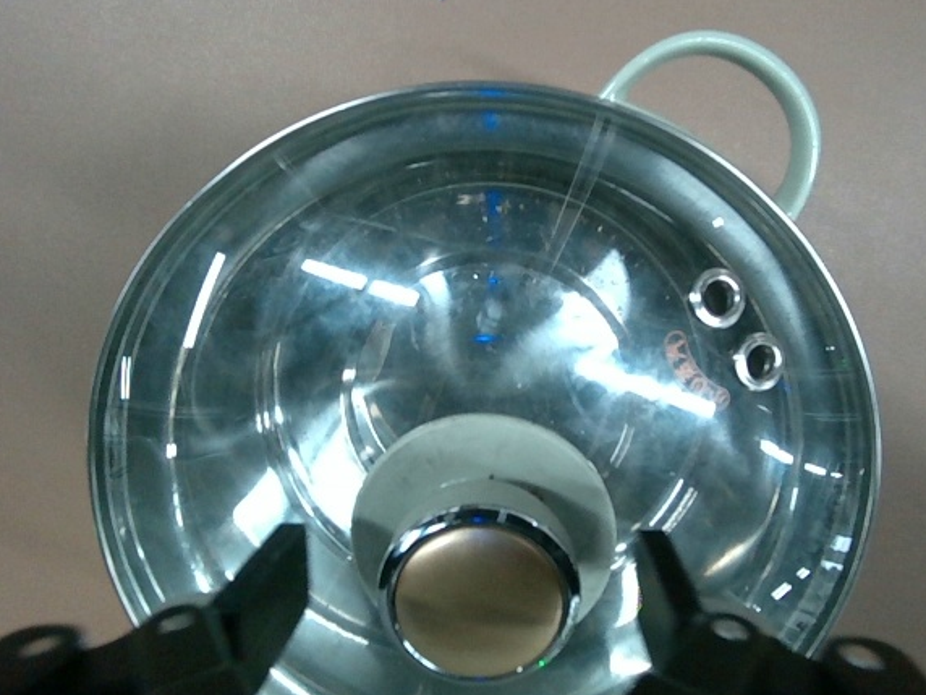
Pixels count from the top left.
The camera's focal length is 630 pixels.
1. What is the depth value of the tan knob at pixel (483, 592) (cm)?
13.4
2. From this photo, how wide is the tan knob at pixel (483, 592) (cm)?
3.8
